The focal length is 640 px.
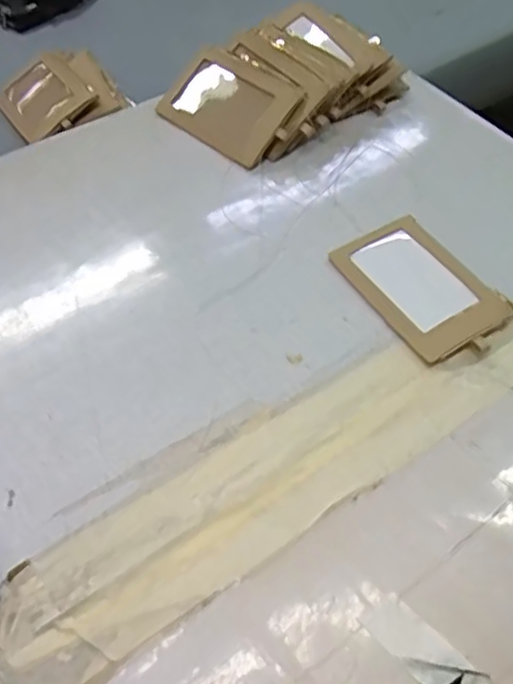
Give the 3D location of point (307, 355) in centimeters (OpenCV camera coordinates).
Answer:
(3.2, 0.8, 40.3)

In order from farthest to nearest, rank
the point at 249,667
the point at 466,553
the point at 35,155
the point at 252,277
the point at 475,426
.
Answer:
the point at 35,155, the point at 252,277, the point at 475,426, the point at 466,553, the point at 249,667

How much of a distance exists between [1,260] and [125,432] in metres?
0.17

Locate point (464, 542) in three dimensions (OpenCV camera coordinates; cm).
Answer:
(11.0, 10.6, 33.7)

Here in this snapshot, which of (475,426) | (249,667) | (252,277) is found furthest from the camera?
(252,277)

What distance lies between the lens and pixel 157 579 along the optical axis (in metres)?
0.32

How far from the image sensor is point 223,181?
50.2cm

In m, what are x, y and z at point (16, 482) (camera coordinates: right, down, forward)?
(-0.131, 0.077, 0.343)

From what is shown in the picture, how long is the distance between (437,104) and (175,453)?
0.40m

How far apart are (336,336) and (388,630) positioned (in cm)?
17.8

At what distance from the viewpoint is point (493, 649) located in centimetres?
30.4

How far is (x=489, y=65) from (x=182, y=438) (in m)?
0.59

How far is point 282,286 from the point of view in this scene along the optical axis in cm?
44.1

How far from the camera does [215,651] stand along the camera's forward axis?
0.996ft

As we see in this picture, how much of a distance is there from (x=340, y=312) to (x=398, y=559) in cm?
16.4

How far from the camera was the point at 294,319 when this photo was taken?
421mm

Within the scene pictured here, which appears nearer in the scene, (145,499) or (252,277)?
(145,499)

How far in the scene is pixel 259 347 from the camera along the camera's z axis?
1.332 ft

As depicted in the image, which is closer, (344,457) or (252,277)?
(344,457)

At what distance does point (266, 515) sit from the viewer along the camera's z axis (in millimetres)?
342

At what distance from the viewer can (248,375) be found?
1.284 ft

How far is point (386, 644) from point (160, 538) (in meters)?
0.12

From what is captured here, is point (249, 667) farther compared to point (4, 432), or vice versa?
point (4, 432)
